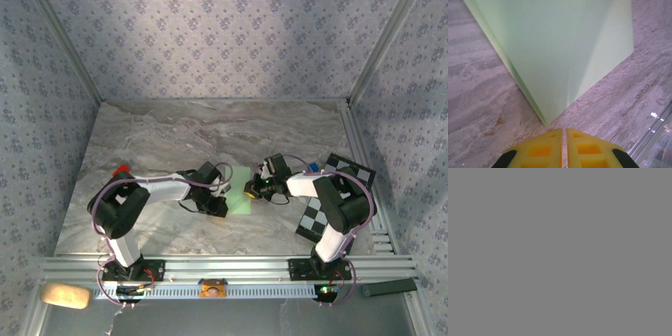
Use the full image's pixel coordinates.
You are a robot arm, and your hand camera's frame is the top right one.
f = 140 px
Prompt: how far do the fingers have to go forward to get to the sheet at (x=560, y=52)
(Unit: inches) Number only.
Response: 0.4

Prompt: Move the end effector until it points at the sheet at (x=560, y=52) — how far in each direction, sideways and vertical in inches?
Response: left 0.1 / up 2.1

